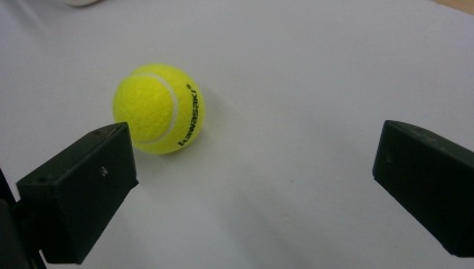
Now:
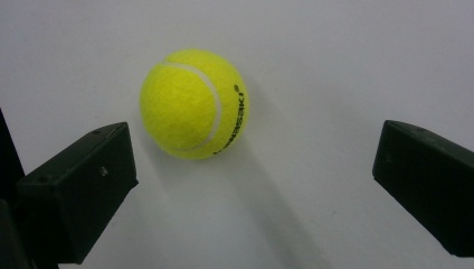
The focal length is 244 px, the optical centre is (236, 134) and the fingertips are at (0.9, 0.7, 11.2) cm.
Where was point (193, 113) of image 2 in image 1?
[155, 106]
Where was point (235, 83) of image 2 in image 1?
[187, 83]
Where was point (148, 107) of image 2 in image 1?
[118, 109]
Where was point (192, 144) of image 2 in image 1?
[158, 133]
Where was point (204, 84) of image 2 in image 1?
[160, 84]
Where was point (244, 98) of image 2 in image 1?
[197, 94]
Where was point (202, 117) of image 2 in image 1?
[162, 108]
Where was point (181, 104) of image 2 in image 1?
[144, 100]
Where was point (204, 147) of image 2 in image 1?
[168, 135]
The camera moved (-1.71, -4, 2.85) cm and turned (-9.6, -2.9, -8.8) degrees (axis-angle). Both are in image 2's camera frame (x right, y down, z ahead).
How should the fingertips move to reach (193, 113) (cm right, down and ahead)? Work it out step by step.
Same point in image 1: (155, 106)
Lens distortion: small
Corrected for the turn = (155, 106) rotated by (9.6, 2.9, 8.8) degrees = (174, 53)
Disparity in y = 53 - 113 = -60 px
Pixels from centre = 53 - 134 = -81 px
Depth = (focal length · move down - pixels from centre · move ahead) / disparity = (244 · (-4) - (-81) · 2.85) / (-60) = (-976 - (-230.85)) / (-60) = -745.15 / (-60) = 12.4 cm
Right of the camera = (x - centre x) · depth / focal length = (193 - 236) · 12.4 / 244 = -2.2 cm
Down from the camera = (y - centre y) · depth / focal length = (113 - 134) · 12.4 / 244 = -1.1 cm
Offset = (right, down, depth) - fingertips = (-2.2, -1.1, 12.4) - (0.9, 0.7, 11.2) = (-3.1, -1.8, 1.2) cm
Would closing now pinch that exact spot? no
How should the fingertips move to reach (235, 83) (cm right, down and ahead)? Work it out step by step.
Same point in image 1: (187, 83)
Lens distortion: small
Corrected for the turn = (187, 83) rotated by (9.6, 2.9, 8.8) degrees = (209, 33)
Disparity in y = 33 - 83 = -50 px
Pixels from centre = 33 - 134 = -101 px
Depth = (focal length · move down - pixels from centre · move ahead) / disparity = (244 · (-4) - (-101) · 2.85) / (-50) = (-976 - (-287.85)) / (-50) = -688.15 / (-50) = 13.8 cm
Right of the camera = (x - centre x) · depth / focal length = (235 - 236) · 13.8 / 244 = -0.1 cm
Down from the camera = (y - centre y) · depth / focal length = (83 - 134) · 13.8 / 244 = -2.9 cm
Offset = (right, down, depth) - fingertips = (-0.1, -2.9, 13.8) - (0.9, 0.7, 11.2) = (-1.0, -3.6, 2.6) cm
Would closing now pinch that exact spot? no
